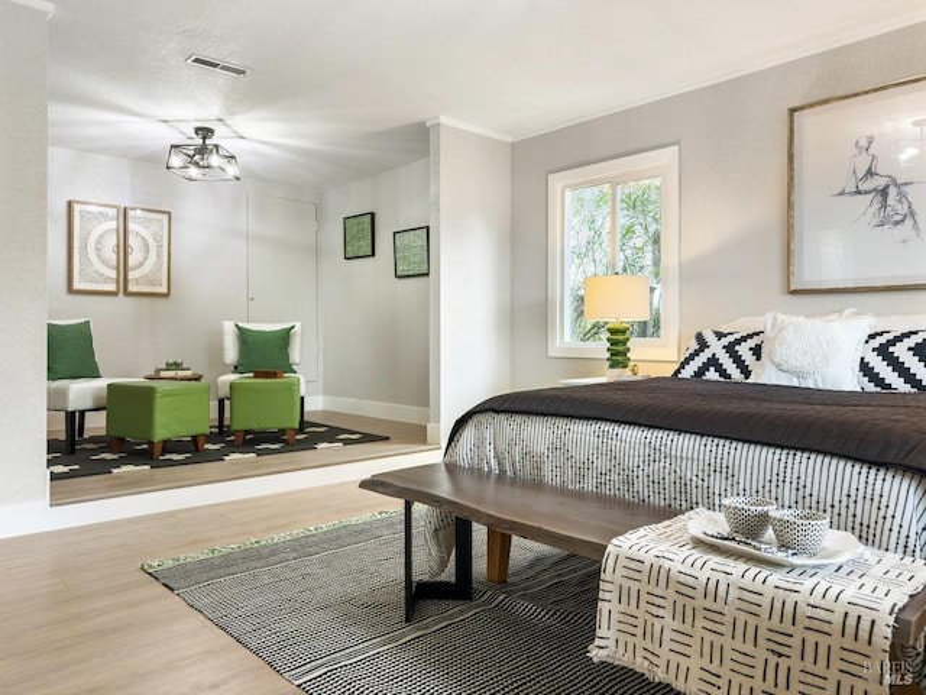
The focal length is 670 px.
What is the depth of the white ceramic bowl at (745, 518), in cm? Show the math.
Edge pixels: (721, 508), (775, 508)
Actual size ≈ 10.7 cm
Size in the image = 775 - 721 = 54 px
Depth = focal length * actual size / size in the image = 670 * 10.7 / 54 = 132.8 cm
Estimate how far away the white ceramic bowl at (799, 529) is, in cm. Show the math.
Edge pixels: (770, 525), (829, 525)
Actual size ≈ 10.9 cm
Size in the image = 829 - 770 = 59 px
Depth = focal length * actual size / size in the image = 670 * 10.9 / 59 = 123.8 cm
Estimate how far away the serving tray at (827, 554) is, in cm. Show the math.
Edge pixels: (687, 528), (860, 554)
Actual size ≈ 33.1 cm
Size in the image = sqrt((860 - 687)^2 + (554 - 528)^2) = 175 px
Depth = focal length * actual size / size in the image = 670 * 33.1 / 175 = 126.7 cm
